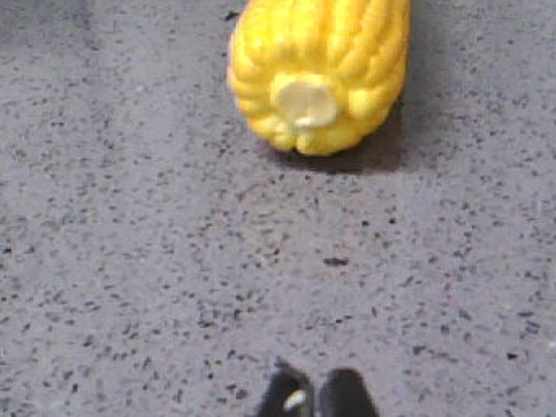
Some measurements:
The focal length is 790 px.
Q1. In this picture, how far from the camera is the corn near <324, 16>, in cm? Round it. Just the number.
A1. 21

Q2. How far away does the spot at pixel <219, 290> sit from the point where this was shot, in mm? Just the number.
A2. 197

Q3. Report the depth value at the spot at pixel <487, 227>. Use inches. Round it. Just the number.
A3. 8

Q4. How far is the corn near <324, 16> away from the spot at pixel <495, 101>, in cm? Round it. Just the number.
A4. 8

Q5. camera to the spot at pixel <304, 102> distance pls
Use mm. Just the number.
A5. 218

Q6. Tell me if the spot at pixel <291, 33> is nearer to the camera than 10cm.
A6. no

